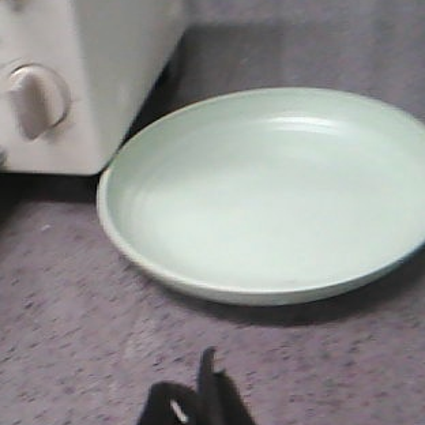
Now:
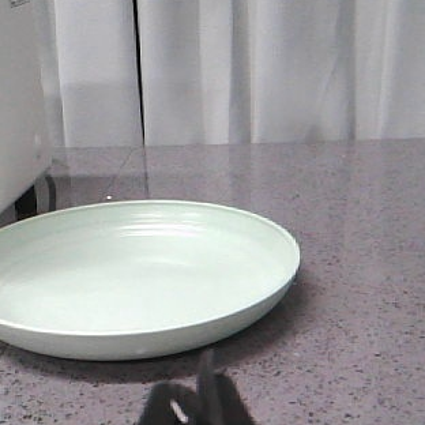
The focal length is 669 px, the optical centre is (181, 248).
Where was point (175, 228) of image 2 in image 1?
[315, 122]
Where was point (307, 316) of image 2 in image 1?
out of view
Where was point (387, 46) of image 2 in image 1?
out of view
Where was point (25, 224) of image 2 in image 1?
[165, 122]
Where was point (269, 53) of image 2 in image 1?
out of view
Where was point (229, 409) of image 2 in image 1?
on the gripper
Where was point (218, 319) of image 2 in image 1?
[360, 276]
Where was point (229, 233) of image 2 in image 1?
[374, 135]
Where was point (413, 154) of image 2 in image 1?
out of view
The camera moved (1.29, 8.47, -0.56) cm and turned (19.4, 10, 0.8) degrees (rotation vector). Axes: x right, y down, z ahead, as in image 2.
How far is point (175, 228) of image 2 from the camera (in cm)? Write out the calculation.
Same point in image 1: (315, 122)
Lens distortion: small
Corrected for the turn = (315, 122) rotated by (-19.4, -10, -0.8) degrees = (195, 351)
Shift in y = 351 - 228 = 123 px
Pixels from centre = 351 - 248 = 103 px
Depth = (focal length × move down - pixels from centre × move ahead) / shift = (669 × 8.47 - 103 × (-0.56)) / 123 = (5666.43 - (-57.68)) / 123 = 5724.11 / 123 = 46.5 cm
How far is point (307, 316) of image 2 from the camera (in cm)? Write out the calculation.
Same point in image 1: out of view, so can't triangulate
Estimated depth ≈ 36.3 cm
